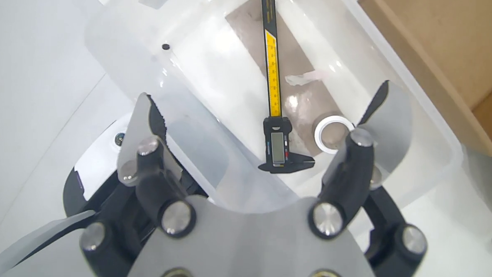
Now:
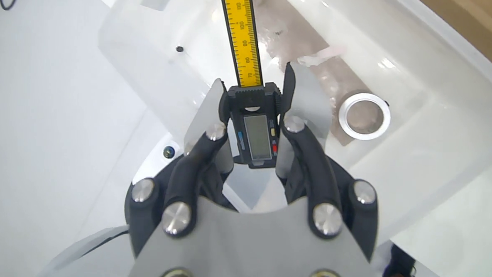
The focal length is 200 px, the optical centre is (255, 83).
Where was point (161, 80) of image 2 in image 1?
[149, 82]
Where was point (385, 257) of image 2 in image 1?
hidden
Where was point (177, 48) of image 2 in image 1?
[163, 46]
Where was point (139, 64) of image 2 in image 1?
[126, 63]
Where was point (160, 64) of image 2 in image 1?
[145, 62]
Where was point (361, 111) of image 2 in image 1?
[333, 130]
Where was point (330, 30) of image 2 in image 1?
[317, 56]
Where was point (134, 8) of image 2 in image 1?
[131, 5]
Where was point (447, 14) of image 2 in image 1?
[414, 66]
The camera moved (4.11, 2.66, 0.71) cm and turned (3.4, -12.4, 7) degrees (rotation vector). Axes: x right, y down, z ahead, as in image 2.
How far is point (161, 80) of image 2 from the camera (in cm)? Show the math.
Same point in image 1: (149, 82)
Lens distortion: small
Without the rotation = (149, 82) rotated by (-3.4, 12.4, -7) degrees = (200, 103)
Parallax in x = 200 - 161 = 39 px
Pixels from centre = 200 - 255 = -55 px
Depth = (focal length * move right - pixels from centre * move ahead) / parallax = (200 * 4.11 - (-55) * 0.71) / 39 = (822 - (-39.05)) / 39 = 861.05 / 39 = 22.1 cm
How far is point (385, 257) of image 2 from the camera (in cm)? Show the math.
Same point in image 1: hidden, so can't triangulate
Estimated depth ~ 86.1 cm
